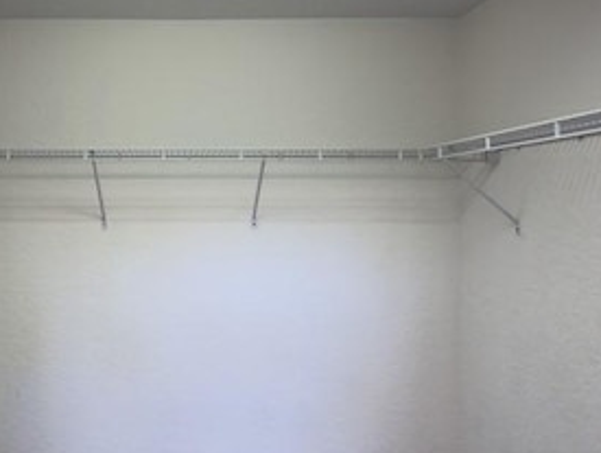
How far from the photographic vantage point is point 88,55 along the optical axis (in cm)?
232

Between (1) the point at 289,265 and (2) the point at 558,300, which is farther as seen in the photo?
(1) the point at 289,265

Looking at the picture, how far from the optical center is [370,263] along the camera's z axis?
2.66 meters

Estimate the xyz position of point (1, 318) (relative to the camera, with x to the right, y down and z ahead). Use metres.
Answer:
(-1.33, 0.42, 2.27)

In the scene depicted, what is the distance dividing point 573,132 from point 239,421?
172cm

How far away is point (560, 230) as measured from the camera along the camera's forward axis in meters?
2.09

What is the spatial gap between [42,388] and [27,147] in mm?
1083

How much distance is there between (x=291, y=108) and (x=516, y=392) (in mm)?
1390

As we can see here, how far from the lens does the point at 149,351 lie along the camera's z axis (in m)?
2.45

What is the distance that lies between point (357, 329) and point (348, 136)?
2.79ft

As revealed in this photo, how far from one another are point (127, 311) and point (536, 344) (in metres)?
1.54

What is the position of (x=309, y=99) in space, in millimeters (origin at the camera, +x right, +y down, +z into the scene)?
(7, -566, 2577)

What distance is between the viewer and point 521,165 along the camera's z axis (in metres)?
2.30

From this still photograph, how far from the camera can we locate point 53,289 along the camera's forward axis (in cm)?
233

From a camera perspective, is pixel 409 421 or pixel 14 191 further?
pixel 409 421

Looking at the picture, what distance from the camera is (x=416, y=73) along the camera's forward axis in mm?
2690

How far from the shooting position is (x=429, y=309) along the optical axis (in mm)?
2729

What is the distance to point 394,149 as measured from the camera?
2578mm

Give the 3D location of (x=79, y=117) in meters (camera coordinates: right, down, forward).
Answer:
(-0.99, -0.49, 2.33)

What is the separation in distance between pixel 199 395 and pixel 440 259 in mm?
1222
